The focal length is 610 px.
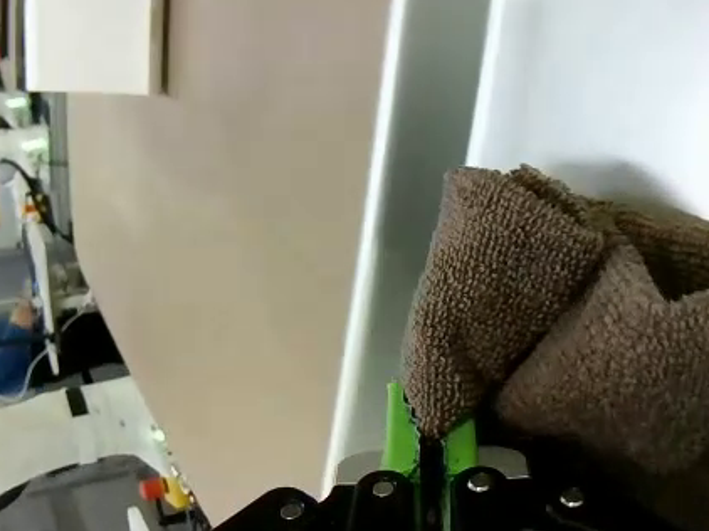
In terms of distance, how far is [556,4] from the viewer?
146 mm

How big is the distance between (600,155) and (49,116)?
2.12 m

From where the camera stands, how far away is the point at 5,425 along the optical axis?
0.70 metres

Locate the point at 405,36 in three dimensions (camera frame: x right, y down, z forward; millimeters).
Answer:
(15, -64, 164)

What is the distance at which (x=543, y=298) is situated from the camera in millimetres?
116

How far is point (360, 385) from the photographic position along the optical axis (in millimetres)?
214

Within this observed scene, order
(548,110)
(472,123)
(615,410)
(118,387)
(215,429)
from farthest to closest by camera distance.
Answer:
(118,387), (215,429), (472,123), (548,110), (615,410)

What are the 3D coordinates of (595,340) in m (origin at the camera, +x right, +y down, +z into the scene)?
(0.045, 0.014, 0.108)

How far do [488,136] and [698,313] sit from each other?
0.300 feet

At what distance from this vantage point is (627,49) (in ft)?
0.43

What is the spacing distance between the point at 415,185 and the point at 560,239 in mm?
77

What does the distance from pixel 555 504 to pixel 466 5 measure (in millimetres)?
133

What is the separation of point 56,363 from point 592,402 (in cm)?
241.1

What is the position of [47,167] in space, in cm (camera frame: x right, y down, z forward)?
(-105.7, -33.6, 192.0)

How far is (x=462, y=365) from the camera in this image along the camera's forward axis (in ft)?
0.39

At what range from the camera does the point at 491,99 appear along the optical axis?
0.562 ft

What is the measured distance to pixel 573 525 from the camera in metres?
0.09

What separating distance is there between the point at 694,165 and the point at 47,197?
88.53 inches

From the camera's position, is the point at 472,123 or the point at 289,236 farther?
the point at 289,236

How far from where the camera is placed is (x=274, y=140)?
285mm

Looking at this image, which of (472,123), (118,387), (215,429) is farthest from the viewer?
(118,387)

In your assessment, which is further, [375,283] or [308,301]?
[308,301]

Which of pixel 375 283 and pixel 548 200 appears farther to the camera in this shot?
pixel 375 283
